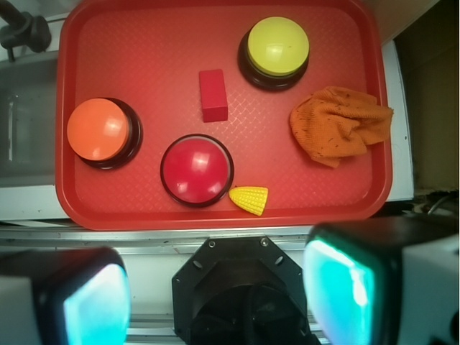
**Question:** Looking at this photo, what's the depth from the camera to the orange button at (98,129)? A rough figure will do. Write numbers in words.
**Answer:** Two hundred fifty-seven millimetres

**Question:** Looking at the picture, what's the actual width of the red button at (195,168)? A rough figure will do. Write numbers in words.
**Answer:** Eighty millimetres

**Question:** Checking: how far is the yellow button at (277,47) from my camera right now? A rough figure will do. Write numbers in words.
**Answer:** Two hundred sixty-three millimetres

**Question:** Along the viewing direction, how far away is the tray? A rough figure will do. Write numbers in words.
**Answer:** Two hundred eighty-three millimetres

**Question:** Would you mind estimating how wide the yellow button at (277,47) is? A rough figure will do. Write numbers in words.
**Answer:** Seventy-two millimetres

